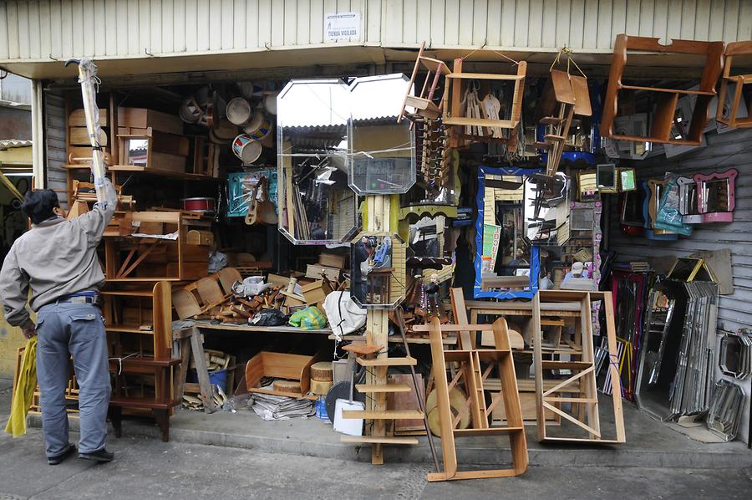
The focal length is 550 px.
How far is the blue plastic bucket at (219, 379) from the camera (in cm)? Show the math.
Edges: (224, 369), (224, 392)
Actual size ≈ 27.0 cm
Apparent size = 392 - 369 = 23 px
Depth = focal length × actual size / apparent size = 550 × 27.0 / 23 = 645.7 cm
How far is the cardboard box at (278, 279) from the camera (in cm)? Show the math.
Edges: (267, 278), (289, 283)
Actual size ≈ 29.4 cm
Apparent size = √((289 - 267)² + (283 - 278)²) = 23 px
Depth = focal length × actual size / apparent size = 550 × 29.4 / 23 = 703.0 cm
